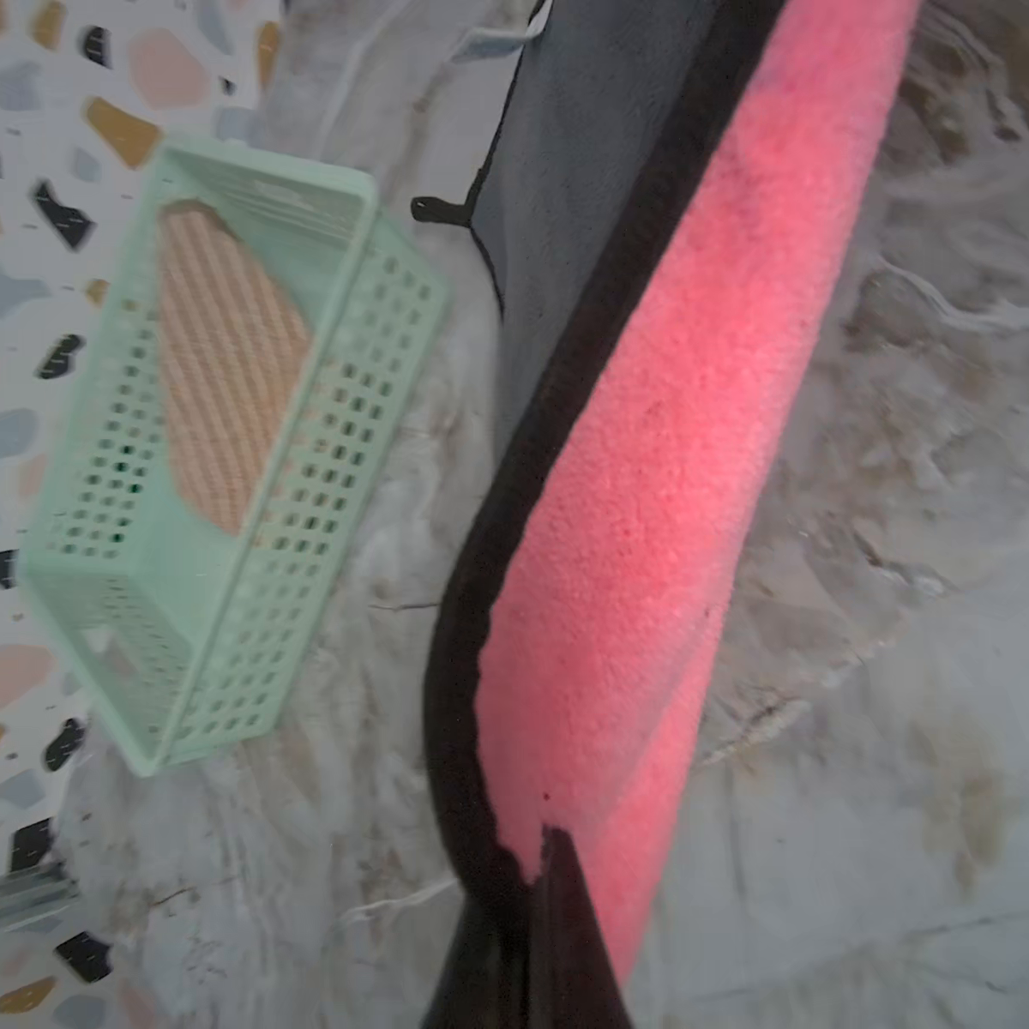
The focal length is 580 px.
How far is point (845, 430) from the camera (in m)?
0.253
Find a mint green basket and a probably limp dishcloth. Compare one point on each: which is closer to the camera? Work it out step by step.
Mint green basket: at (182, 612), depth ≈ 46.3 cm
Probably limp dishcloth: at (233, 327), depth ≈ 39.4 cm
Comparison: 39.4 < 46.3
Closer to the camera: probably limp dishcloth
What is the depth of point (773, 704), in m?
0.251
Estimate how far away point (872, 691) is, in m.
0.234
